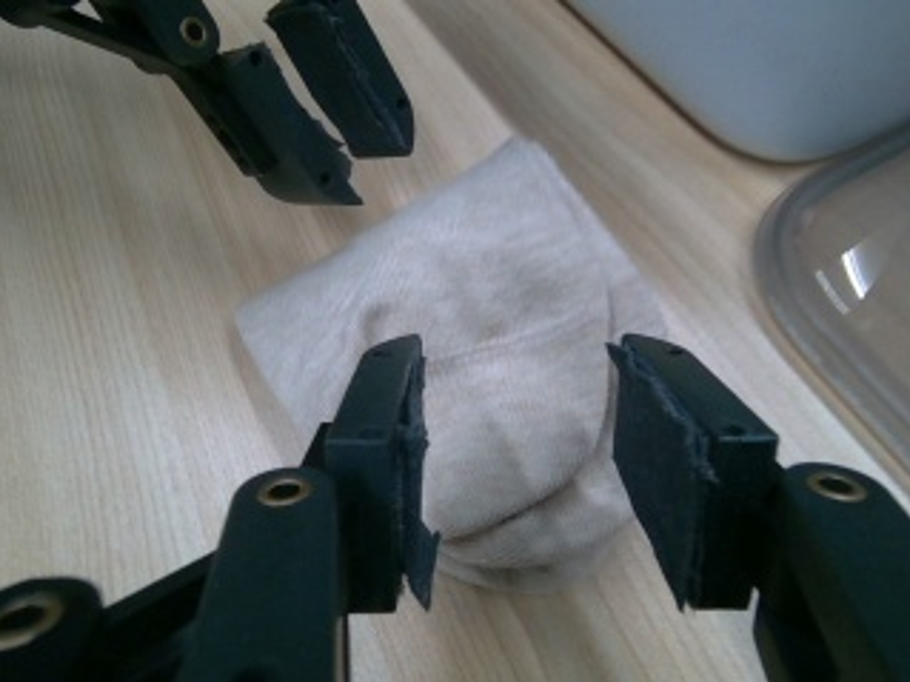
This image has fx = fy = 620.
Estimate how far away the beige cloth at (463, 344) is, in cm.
13.5
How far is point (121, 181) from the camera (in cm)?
19.4
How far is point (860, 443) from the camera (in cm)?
14.1
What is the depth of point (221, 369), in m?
0.16
